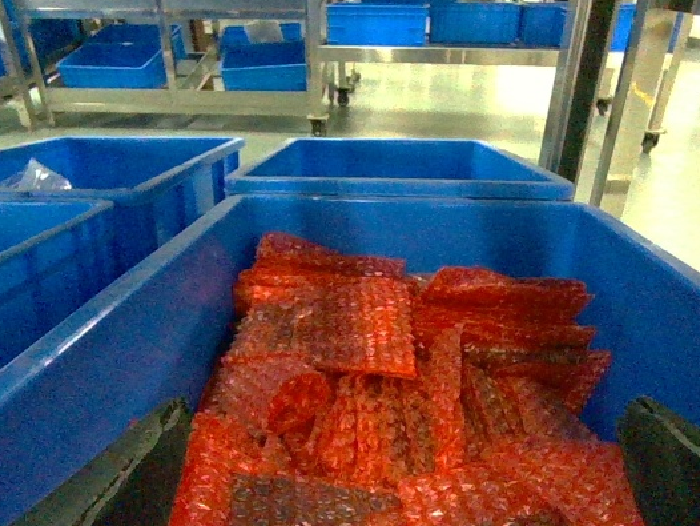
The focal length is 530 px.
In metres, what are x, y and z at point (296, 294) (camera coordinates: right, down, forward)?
(-0.046, 0.028, 0.454)

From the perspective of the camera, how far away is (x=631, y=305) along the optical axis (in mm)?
388

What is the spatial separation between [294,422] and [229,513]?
0.091m

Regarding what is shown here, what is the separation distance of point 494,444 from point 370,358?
98 millimetres

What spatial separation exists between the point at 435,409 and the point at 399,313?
0.101m

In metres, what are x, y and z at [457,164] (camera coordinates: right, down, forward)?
(0.192, -0.176, 0.969)

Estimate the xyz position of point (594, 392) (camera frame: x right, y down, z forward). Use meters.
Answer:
(0.192, 0.102, 0.413)

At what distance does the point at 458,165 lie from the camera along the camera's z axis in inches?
38.16

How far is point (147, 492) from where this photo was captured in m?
0.080

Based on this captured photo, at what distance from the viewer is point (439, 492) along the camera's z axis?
24.1 cm

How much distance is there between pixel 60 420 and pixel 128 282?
0.096m

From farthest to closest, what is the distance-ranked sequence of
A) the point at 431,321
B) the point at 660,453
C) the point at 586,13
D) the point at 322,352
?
the point at 586,13 > the point at 431,321 > the point at 322,352 > the point at 660,453

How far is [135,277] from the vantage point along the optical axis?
1.021 ft

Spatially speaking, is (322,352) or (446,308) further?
(446,308)

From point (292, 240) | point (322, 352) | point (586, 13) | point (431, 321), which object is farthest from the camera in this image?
point (586, 13)

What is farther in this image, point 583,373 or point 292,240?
point 292,240

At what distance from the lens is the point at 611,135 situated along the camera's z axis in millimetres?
777

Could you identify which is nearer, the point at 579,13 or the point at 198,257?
the point at 198,257

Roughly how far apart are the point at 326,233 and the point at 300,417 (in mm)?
246

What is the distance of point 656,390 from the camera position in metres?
0.341

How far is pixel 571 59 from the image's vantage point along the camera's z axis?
74.7 centimetres

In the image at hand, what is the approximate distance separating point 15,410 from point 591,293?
0.410 meters

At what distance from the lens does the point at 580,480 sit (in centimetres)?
25.0
